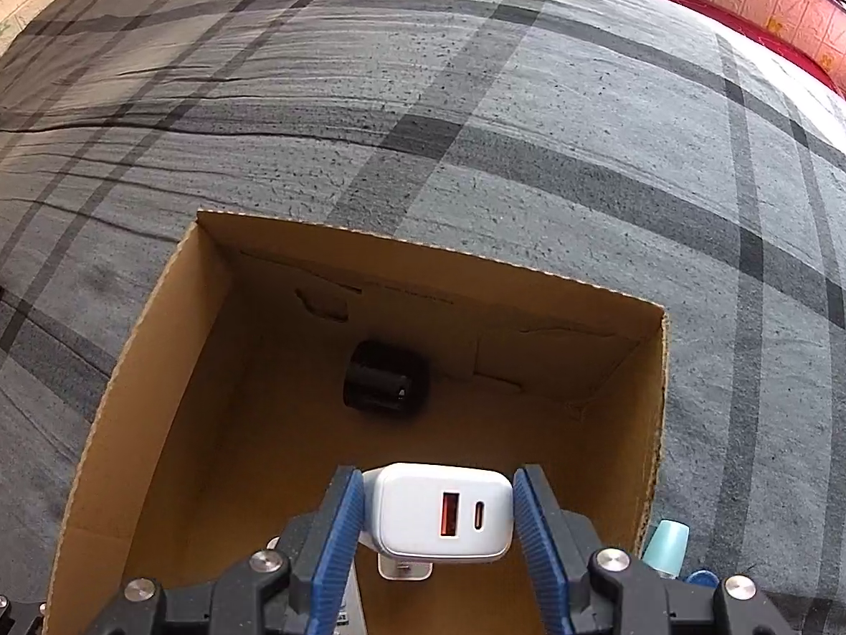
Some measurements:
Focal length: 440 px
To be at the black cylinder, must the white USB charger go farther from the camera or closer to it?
Farther.
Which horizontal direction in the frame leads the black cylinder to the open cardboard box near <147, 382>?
Left.
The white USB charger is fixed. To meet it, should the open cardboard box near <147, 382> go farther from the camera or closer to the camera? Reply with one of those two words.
Closer.
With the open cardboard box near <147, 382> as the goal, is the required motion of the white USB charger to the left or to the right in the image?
Left.
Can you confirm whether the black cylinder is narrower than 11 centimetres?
Yes.
